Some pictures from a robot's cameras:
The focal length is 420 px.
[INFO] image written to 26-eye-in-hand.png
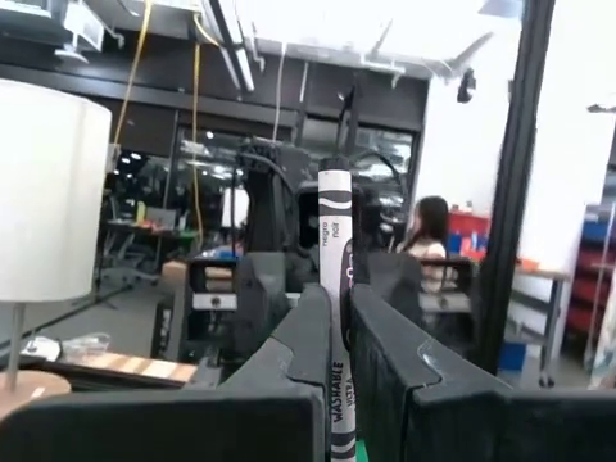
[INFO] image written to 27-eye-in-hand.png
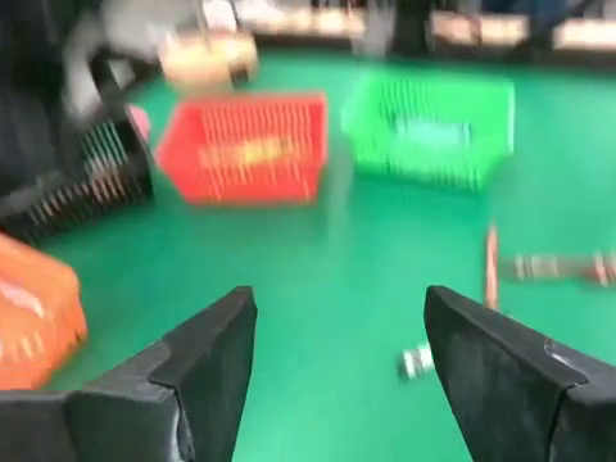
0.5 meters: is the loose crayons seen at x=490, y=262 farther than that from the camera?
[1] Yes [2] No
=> [2] No
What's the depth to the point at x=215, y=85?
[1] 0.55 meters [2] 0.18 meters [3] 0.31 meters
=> [1] 0.55 meters
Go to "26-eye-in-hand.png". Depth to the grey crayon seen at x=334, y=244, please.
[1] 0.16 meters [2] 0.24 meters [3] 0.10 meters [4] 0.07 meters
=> [3] 0.10 meters
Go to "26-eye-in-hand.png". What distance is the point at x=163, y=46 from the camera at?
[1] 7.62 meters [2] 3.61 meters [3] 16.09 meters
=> [2] 3.61 meters
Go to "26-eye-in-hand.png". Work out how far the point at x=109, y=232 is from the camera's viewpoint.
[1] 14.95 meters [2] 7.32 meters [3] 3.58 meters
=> [3] 3.58 meters
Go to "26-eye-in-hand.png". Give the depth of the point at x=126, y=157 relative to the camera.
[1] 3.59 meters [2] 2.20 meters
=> [1] 3.59 meters
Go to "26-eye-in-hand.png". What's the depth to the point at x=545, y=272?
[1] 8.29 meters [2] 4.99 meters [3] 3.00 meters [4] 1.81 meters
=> [3] 3.00 meters
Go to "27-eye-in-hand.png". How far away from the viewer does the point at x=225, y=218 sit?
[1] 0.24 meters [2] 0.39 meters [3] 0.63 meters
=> [2] 0.39 meters
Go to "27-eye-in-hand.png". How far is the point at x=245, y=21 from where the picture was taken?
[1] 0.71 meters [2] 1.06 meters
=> [1] 0.71 meters
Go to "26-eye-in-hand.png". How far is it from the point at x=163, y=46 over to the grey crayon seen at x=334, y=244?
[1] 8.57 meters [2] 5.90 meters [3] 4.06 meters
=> [3] 4.06 meters
